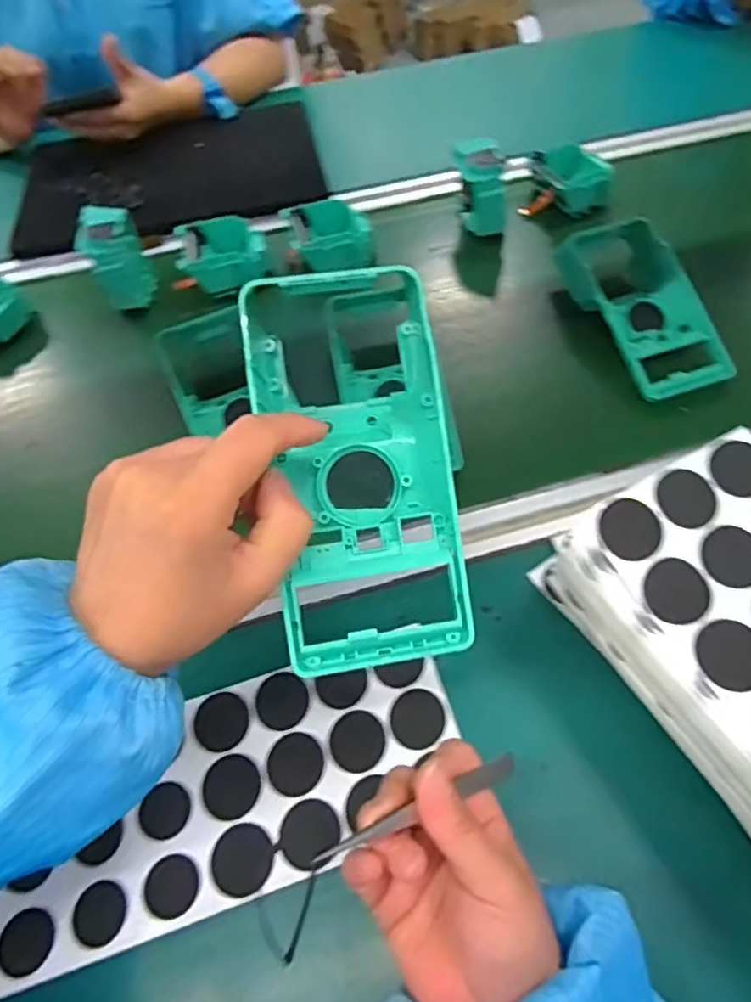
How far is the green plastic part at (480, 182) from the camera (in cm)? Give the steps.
Endpoints: (475, 139), (488, 238)
Real size ≈ 10.0 cm
Apparent size = sqrt((488 - 475)^2 + (238 - 139)^2) = 100 px
Focal length ≈ 610 px
Distance = focal length * real size / apparent size = 610 * 10.0 / 100 = 61.0 cm
